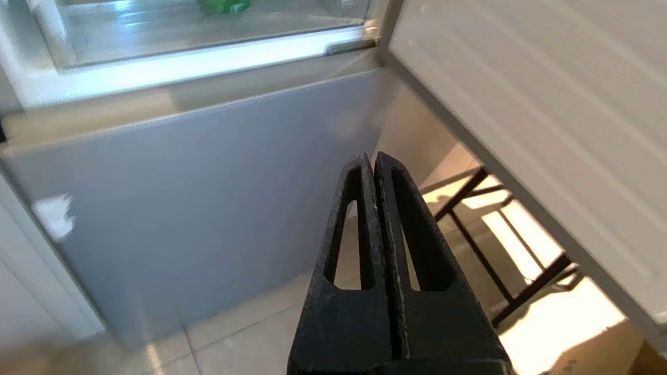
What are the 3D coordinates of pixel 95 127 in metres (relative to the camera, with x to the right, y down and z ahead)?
(-0.304, -0.077, 0.532)

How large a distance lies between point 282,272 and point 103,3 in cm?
88.1

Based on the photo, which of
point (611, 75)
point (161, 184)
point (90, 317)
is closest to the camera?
point (611, 75)

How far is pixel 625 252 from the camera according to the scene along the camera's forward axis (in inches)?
18.16

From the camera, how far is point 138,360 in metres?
1.102

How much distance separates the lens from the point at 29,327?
94.1 cm

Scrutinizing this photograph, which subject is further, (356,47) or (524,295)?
(524,295)

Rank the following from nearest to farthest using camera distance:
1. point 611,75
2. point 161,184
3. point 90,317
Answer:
point 611,75 → point 161,184 → point 90,317

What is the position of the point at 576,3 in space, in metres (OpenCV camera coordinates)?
(0.250, -0.189, 0.418)

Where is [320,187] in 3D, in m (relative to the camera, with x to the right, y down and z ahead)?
(-0.030, -0.001, 0.934)

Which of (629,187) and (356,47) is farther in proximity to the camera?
(356,47)

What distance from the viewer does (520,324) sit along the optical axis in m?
1.381

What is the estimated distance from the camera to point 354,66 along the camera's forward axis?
71.5cm

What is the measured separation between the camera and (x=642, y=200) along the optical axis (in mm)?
428

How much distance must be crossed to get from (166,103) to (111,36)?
0.106m

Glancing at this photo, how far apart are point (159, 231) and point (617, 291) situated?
69.8 centimetres

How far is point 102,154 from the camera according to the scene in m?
0.554

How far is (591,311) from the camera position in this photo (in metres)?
1.501

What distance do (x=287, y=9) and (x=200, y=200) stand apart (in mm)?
358

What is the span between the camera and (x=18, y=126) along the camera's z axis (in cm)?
50.7

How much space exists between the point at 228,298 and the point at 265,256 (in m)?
0.196

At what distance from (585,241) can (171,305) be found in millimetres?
892

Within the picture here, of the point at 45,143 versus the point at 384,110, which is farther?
the point at 384,110
